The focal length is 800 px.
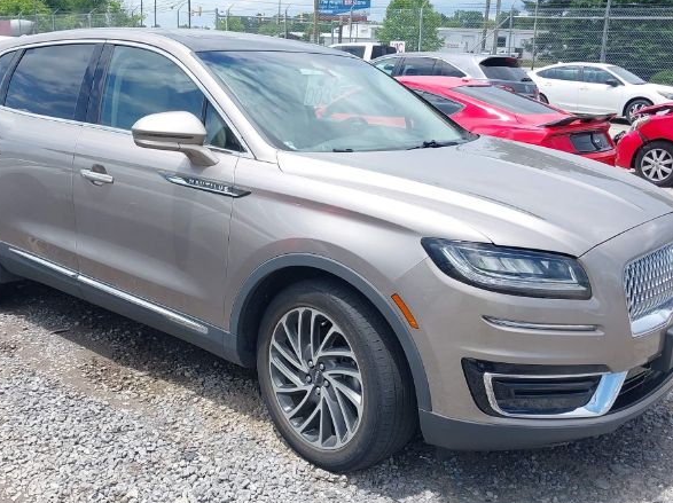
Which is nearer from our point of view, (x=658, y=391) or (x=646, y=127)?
(x=658, y=391)

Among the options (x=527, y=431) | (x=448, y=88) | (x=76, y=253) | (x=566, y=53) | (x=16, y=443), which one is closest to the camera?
(x=527, y=431)

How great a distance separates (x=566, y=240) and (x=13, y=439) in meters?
2.51

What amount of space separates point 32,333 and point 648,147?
8.68 meters

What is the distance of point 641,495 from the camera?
3.24m

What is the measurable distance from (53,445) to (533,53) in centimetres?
2515

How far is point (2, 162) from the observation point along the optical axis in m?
4.61

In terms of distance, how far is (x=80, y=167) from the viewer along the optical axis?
4.11 m

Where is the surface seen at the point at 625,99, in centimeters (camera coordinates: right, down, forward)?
(674, -356, 1900)

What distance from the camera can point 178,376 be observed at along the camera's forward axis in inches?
166

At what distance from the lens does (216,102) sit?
3658mm

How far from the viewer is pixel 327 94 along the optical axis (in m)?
4.04

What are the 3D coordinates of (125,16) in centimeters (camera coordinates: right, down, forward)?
(-867, -966, 3254)

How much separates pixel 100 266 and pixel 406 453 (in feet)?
6.00

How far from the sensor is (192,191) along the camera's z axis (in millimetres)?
3591

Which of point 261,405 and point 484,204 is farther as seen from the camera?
point 261,405

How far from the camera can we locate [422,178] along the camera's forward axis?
322 centimetres

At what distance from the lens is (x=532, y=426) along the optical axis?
290 centimetres

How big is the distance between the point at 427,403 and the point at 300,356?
615mm

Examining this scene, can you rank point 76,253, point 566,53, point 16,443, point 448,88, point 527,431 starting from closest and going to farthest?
1. point 527,431
2. point 16,443
3. point 76,253
4. point 448,88
5. point 566,53

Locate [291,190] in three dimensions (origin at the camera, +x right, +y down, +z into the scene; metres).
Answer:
(-0.18, -0.25, 3.27)

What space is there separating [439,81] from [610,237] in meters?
7.46

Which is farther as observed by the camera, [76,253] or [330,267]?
[76,253]
